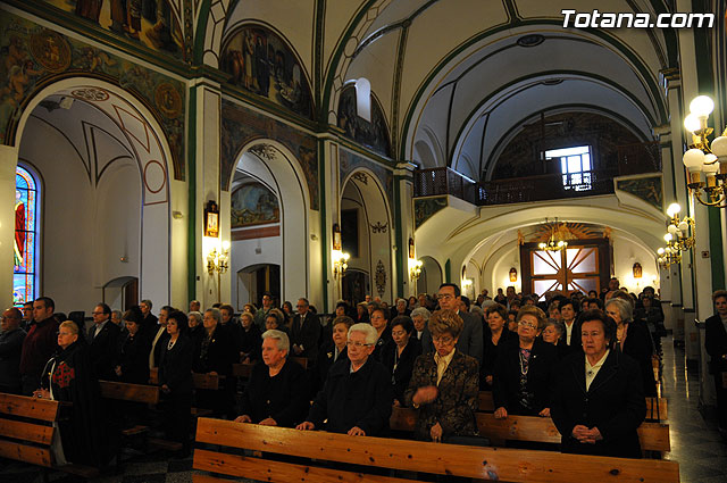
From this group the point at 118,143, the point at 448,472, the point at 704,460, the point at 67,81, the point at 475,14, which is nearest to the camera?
the point at 448,472

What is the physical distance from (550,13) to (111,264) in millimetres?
14107

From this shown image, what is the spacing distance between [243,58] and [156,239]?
454 cm

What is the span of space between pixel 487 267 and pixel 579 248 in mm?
4387

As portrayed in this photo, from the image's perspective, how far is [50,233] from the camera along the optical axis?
44.9 ft

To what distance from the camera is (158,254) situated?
35.5 feet

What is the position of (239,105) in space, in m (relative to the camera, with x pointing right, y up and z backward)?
(-2.67, 2.92, -12.41)

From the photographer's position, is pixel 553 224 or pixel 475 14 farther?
pixel 553 224

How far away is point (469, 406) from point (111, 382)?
397 cm

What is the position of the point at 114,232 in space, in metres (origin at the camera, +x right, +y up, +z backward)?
(-6.32, 0.23, -14.66)

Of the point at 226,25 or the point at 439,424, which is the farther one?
the point at 226,25

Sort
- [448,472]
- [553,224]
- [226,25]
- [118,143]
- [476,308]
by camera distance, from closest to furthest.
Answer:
[448,472] → [476,308] → [226,25] → [118,143] → [553,224]

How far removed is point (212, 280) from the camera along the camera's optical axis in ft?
36.7

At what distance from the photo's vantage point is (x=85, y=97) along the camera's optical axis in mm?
9930

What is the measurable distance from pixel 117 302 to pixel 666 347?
561 inches

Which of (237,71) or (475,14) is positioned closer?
(237,71)

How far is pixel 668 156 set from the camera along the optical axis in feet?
50.8

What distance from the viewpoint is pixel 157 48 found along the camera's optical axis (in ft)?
34.6

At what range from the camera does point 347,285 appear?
20875mm

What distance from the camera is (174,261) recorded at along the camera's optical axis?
1065 cm

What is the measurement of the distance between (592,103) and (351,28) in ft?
44.6

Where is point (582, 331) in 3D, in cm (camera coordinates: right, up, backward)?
(133, -54, -351)

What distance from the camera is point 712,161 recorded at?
15.4 feet
